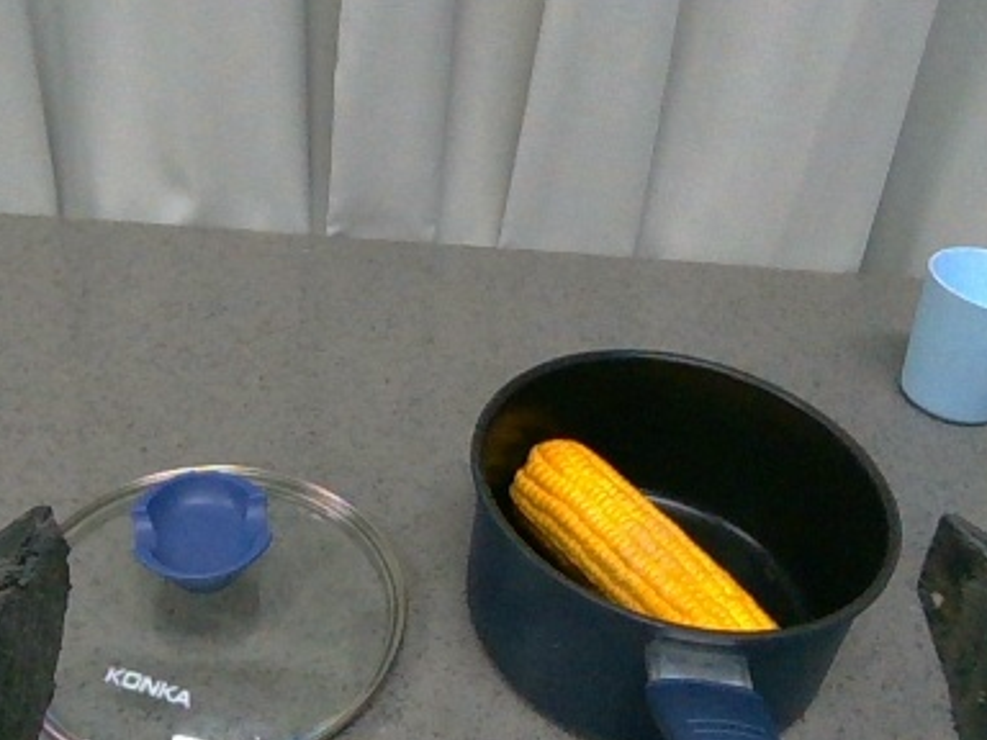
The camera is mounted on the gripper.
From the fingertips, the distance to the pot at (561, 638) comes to 29 cm.
